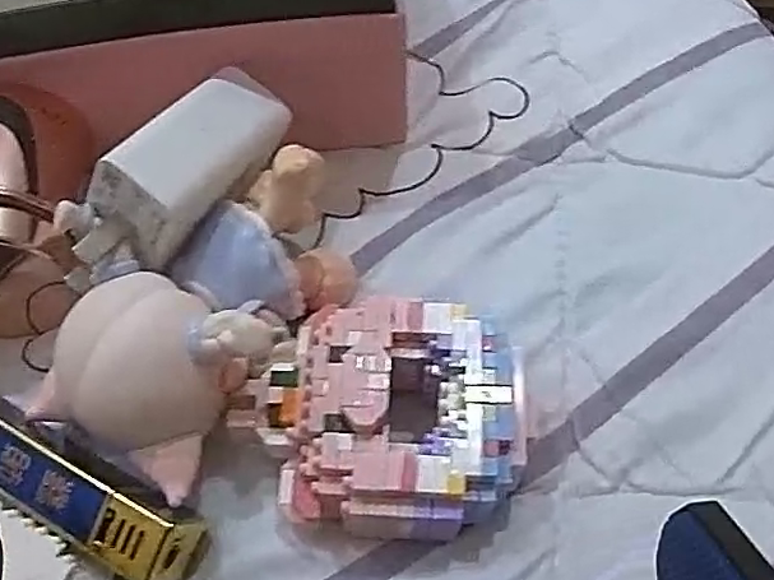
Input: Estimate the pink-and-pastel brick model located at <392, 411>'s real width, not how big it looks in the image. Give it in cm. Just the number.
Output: 6.2
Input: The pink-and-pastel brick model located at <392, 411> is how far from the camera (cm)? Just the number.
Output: 15.7
